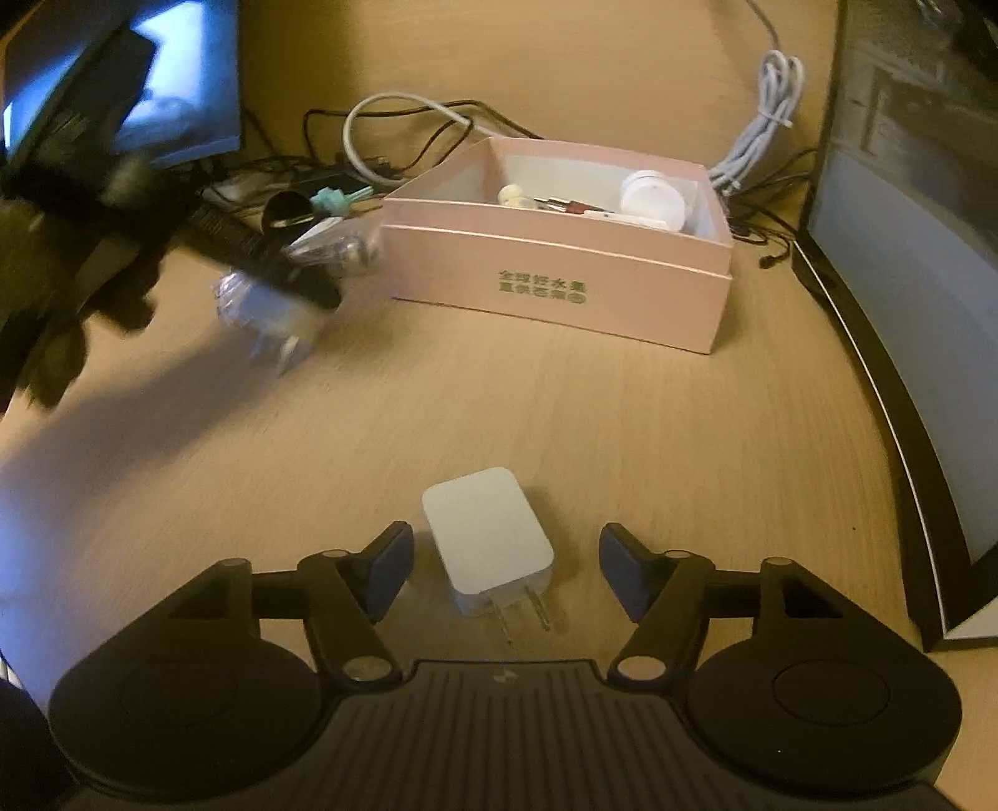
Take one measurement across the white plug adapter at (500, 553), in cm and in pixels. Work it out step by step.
Real size ≈ 3.4 cm
Endpoints: (446, 573), (546, 537)
Apparent size = √((546 - 446)² + (573 - 537)²) = 106 px
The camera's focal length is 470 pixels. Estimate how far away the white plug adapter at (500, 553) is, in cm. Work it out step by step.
Depth = focal length · real size / apparent size = 470 · 3.4 / 106 = 15.1 cm
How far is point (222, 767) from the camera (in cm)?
3.4
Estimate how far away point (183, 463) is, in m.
0.19
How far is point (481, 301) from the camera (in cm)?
26.3
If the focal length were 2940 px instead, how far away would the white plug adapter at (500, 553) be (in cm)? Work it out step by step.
Depth = focal length · real size / apparent size = 2940 · 3.4 / 106 = 94.3 cm
